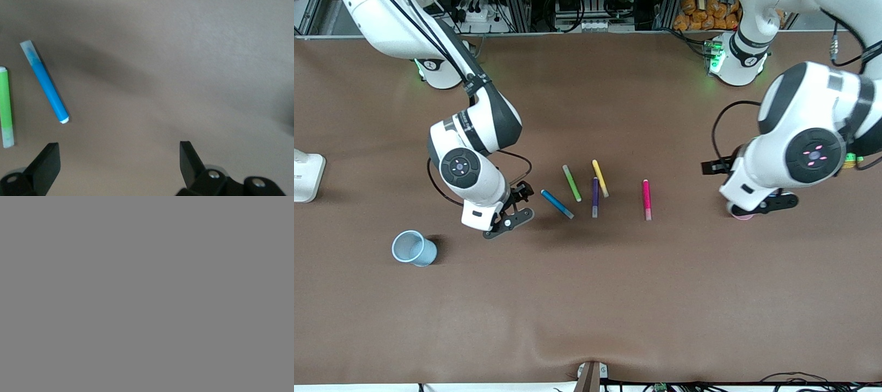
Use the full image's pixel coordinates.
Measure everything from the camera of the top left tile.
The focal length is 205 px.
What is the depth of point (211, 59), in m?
0.280
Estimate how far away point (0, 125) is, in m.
0.328
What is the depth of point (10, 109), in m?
0.316
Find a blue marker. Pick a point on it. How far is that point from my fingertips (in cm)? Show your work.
Where the fingertips would meet: pixel (120, 145), depth ≈ 16.4 cm
Blue marker: pixel (45, 89), depth ≈ 29.3 cm
Ahead = object depth - fingertip depth = 29.3 - 16.4 = 12.9 cm
Right of the fingertips ≈ -11.6 cm
Down from the fingertips ≈ -3.4 cm
Straight-line distance = √(ahead² + right² + down²) = √(12.9² + (-11.6)² + (-3.4)²) = 17.7 cm
